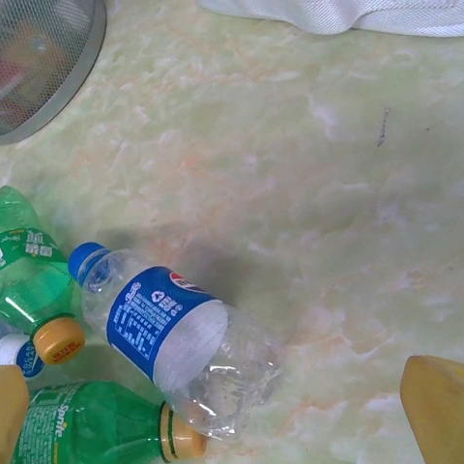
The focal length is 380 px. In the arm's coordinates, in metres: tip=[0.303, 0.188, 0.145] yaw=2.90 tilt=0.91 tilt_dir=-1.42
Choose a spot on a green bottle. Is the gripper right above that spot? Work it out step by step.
Green bottle: at (19, 266)
Where the gripper would land: (319, 379)
Error right in the image ≈ -0.176 m
Error up in the image ≈ 0.074 m
Image right, in the arm's axes = (cos(yaw), sin(yaw)) = (cos(2.90), sin(2.90)) = (-0.971, 0.239)
Image up, in the arm's axes = (-sin(yaw), cos(yaw)) = (-0.239, -0.971)
Move = error right · image right + error up · image up = -0.176 · (-0.971, 0.239) + 0.074 · (-0.239, -0.971) = (0.153, -0.114) m
New position = tip + move = (0.303, 0.188) + (0.153, -0.114) = (0.456, 0.074) m
Length of the move = √(0.153² + (-0.114)²) = 0.191 m
Lined up (within 0.02 m)? 0.191 ≥ 0.02, so no
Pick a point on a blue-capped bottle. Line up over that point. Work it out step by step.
Blue-capped bottle: at (213, 362)
Where the gripper would land: (319, 379)
Error right in the image ≈ -0.039 m
Error up in the image ≈ 0.009 m
Image right, in the arm's axes = (cos(yaw), sin(yaw)) = (cos(2.90), sin(2.90)) = (-0.971, 0.239)
Image up, in the arm's axes = (-sin(yaw), cos(yaw)) = (-0.239, -0.971)
Move = error right · image right + error up · image up = -0.039 · (-0.971, 0.239) + 0.009 · (-0.239, -0.971) = (0.036, -0.018) m
New position = tip + move = (0.303, 0.188) + (0.036, -0.018) = (0.339, 0.170) m
Length of the move = √(0.036² + (-0.018)²) = 0.040 m
Lined up before the move (within 0.02 m)? 0.040 ≥ 0.02, so no
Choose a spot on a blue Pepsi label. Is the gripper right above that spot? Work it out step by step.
Blue Pepsi label: at (159, 297)
Where the gripper would land: (319, 379)
Error right in the image ≈ -0.067 m
Error up in the image ≈ 0.042 m
Image right, in the arm's axes = (cos(yaw), sin(yaw)) = (cos(2.90), sin(2.90)) = (-0.971, 0.239)
Image up, in the arm's axes = (-sin(yaw), cos(yaw)) = (-0.239, -0.971)
Move = error right · image right + error up · image up = -0.067 · (-0.971, 0.239) + 0.042 · (-0.239, -0.971) = (0.055, -0.057) m
New position = tip + move = (0.303, 0.188) + (0.055, -0.057) = (0.358, 0.131) m
Length of the move = √(0.055² + (-0.057)²) = 0.079 m
Lined up (within 0.02 m)? 0.079 ≥ 0.02, so no
